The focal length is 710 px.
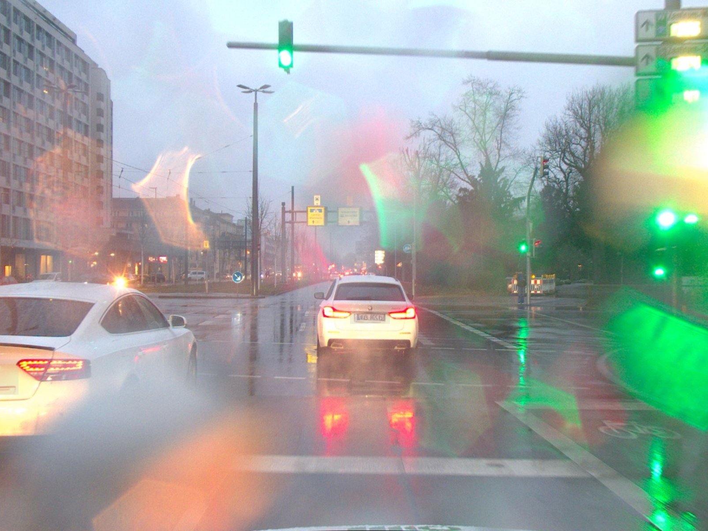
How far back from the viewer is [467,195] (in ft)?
202

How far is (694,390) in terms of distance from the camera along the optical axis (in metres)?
9.63

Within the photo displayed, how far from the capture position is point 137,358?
19.9 ft

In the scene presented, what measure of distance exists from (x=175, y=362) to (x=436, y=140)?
62450 millimetres

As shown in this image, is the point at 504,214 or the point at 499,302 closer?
the point at 499,302

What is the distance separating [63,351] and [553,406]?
19.2 ft

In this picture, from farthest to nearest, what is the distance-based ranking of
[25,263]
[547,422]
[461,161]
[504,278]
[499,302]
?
[461,161], [504,278], [499,302], [547,422], [25,263]

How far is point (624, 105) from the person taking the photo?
12508mm

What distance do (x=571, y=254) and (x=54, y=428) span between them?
10.1 m

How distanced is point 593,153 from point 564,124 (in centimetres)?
71

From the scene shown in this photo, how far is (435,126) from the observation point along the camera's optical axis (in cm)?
6730

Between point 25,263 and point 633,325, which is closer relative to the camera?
point 25,263

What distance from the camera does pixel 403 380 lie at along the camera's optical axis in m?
12.1

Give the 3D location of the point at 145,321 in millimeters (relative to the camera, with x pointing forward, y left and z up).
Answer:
(6172, 1790, -461)

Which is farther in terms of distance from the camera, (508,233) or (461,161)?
(461,161)

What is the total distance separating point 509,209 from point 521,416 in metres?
53.7

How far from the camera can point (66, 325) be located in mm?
5196

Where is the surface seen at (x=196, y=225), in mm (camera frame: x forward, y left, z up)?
(40343, 8852, 2170)

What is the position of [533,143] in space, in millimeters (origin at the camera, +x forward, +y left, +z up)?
(12959, -3271, 2116)

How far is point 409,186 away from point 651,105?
2172 inches

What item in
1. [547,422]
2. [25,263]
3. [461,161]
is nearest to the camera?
[25,263]

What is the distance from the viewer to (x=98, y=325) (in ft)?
18.3

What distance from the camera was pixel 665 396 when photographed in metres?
9.30
